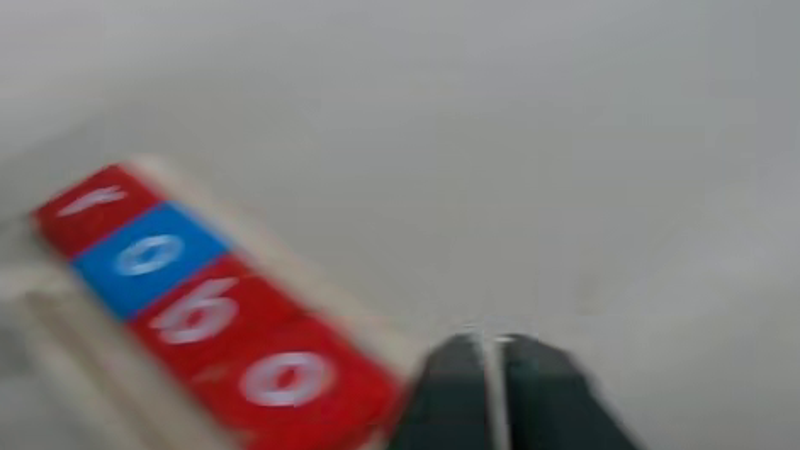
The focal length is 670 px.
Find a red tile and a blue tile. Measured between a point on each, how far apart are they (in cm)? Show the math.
Red tile: pixel (102, 202), depth ≈ 18.9 cm
Blue tile: pixel (133, 267), depth ≈ 16.9 cm
Offset in the image plane ≈ 2.6 cm
Depth offset = 18.9 − 16.9 = 2.0 cm
Straight-line distance = √(offset in the image plane² + depth offset²) = √(2.6² + 2.0²) = 3.3 cm
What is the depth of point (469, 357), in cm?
9.0
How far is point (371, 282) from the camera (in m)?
0.163
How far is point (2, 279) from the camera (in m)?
0.186
